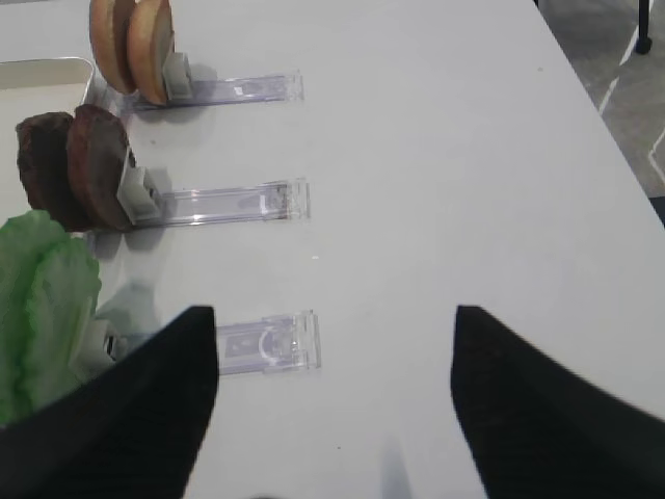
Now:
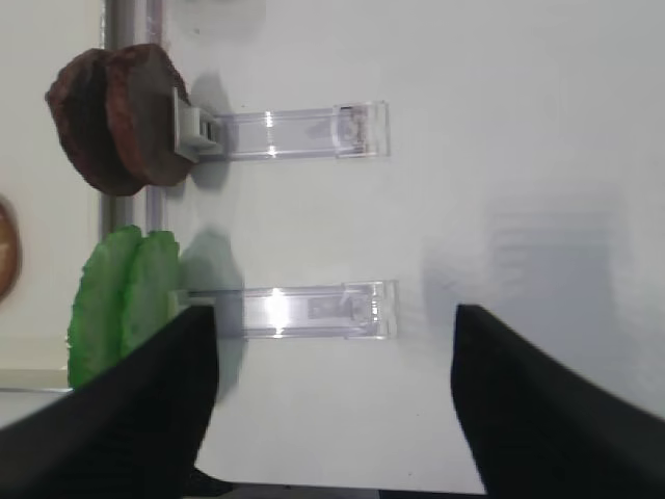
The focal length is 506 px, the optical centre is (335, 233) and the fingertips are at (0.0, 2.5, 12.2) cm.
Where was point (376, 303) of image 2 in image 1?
[296, 333]
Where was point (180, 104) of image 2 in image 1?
[129, 165]
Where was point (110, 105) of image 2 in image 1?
[72, 131]
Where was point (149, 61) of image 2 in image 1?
[110, 122]
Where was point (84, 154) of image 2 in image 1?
[36, 170]
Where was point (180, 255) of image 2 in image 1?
[99, 304]
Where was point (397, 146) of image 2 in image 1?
[316, 210]
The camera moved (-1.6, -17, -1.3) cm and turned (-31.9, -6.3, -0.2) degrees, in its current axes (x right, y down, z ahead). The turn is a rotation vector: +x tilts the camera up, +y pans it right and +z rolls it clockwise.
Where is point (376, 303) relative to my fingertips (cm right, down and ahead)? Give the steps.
Same point in image 1: (296, 333)
Lens distortion: small
Without the rotation = (296, 333) rotated by (31.9, 6.3, 0.2) degrees = (353, 41)
Shift in y = 41 - 303 = -262 px
Pixels from centre = 41 - 233 = -192 px
Depth = (focal length * move down - pixels from centre * move ahead) / shift = (506 * (-17) - (-192) * (-1.3)) / (-262) = (-8602 - 249.6) / (-262) = -8851.6 / (-262) = 33.8 cm
Right of the camera = (x - centre x) * depth / focal length = (376 - 335) * 33.8 / 506 = 2.7 cm
Down from the camera = (y - centre y) * depth / focal length = (303 - 233) * 33.8 / 506 = 4.7 cm
Offset = (right, down, depth) - fingertips = (2.7, 4.7, 33.8) - (0.0, 2.5, 12.2) = (2.7, 2.2, 21.6) cm
Between the fingers? no
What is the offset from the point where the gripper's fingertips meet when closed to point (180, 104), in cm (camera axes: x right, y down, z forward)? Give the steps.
Same point in image 1: (129, 165)
Lens distortion: small
Without the rotation = (129, 165) rotated by (31.9, 6.3, 0.2) degrees = (147, -174)
Shift in y = -174 - 104 = -278 px
Pixels from centre = -174 - 233 = -407 px
Depth = (focal length * move down - pixels from centre * move ahead) / shift = (506 * (-17) - (-407) * (-1.3)) / (-278) = (-8602 - 529.1) / (-278) = -9131.1 / (-278) = 32.8 cm
Right of the camera = (x - centre x) * depth / focal length = (180 - 335) * 32.8 / 506 = -10.0 cm
Down from the camera = (y - centre y) * depth / focal length = (104 - 233) * 32.8 / 506 = -8.4 cm
Offset = (right, down, depth) - fingertips = (-10.0, -8.4, 32.8) - (0.0, 2.5, 12.2) = (-10.0, -10.9, 20.6) cm
Between the fingers? no
